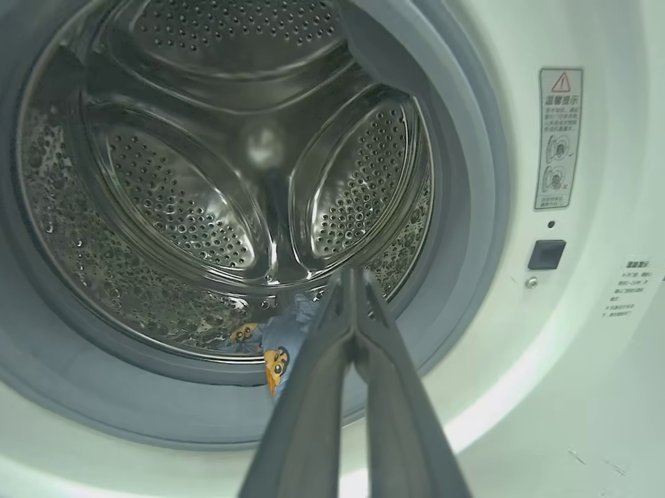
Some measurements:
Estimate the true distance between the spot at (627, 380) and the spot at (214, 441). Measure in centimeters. 95.0 cm
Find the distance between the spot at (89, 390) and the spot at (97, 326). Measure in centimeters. 5.7 cm
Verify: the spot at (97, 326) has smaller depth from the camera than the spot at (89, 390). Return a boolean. False
